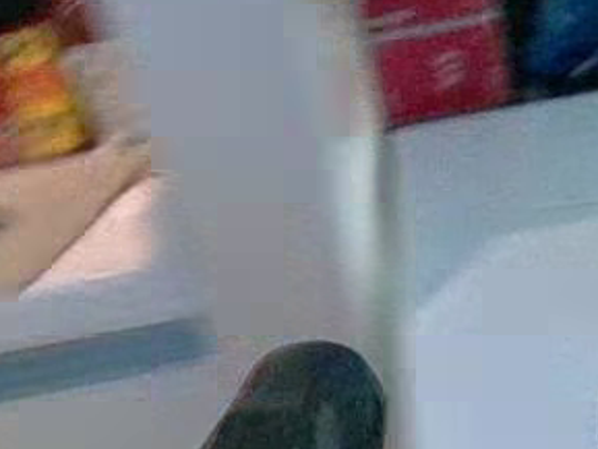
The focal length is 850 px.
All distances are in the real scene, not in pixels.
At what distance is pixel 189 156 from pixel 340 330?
4.96 inches

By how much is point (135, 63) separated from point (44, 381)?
0.665 feet

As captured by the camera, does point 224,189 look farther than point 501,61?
No

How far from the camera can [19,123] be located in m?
0.827

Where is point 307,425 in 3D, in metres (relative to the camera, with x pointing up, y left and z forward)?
(-0.018, -0.001, 0.077)

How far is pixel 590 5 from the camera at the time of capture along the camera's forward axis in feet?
3.223

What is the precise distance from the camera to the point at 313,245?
0.460m

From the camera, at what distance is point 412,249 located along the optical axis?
0.612m

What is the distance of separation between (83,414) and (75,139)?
0.364 metres

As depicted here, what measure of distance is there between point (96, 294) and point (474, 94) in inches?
23.93

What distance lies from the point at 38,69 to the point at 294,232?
17.42 inches

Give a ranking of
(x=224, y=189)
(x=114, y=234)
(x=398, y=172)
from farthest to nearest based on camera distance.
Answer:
1. (x=398, y=172)
2. (x=114, y=234)
3. (x=224, y=189)

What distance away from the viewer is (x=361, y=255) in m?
0.526

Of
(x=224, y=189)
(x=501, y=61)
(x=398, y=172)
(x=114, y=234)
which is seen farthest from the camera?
(x=501, y=61)

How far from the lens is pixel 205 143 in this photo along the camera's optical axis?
0.448 m

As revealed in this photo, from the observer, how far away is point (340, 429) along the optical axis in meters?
0.081

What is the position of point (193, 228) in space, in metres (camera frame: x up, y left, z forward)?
(-0.003, 0.055, 0.465)

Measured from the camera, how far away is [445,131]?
89.0 centimetres

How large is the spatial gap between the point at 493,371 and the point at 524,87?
71.5 cm

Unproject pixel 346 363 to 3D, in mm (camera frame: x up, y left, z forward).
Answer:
(-15, -5, 90)

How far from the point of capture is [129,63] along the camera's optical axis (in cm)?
43.9
